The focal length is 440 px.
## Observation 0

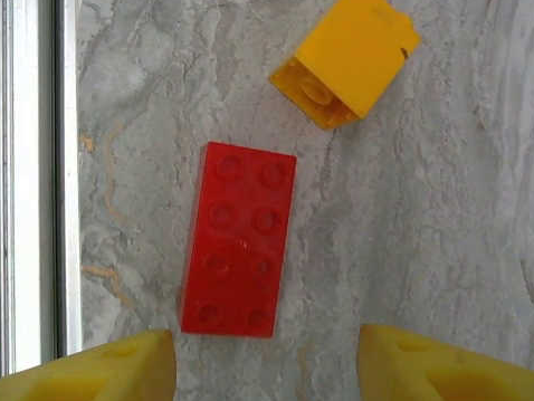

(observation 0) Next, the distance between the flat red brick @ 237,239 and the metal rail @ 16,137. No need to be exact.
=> about 8 centimetres
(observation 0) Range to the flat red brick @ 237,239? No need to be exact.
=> about 15 centimetres
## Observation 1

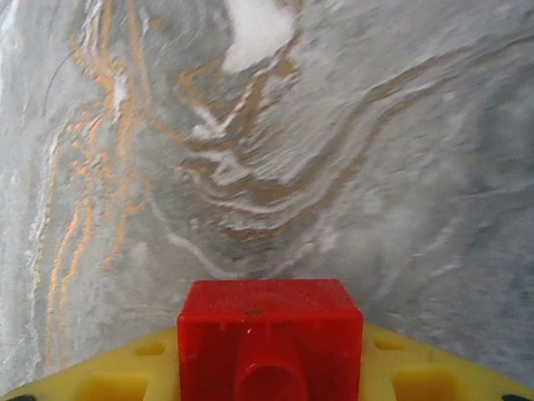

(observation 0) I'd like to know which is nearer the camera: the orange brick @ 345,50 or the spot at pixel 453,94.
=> the orange brick @ 345,50
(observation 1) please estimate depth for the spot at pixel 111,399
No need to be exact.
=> about 7 centimetres
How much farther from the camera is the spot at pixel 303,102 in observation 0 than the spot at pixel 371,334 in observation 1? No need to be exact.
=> 8 centimetres
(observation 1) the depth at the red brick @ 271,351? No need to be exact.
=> about 7 centimetres
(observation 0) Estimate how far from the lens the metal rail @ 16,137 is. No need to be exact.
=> about 14 centimetres
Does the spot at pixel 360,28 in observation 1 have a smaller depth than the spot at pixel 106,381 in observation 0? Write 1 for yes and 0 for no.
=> 0
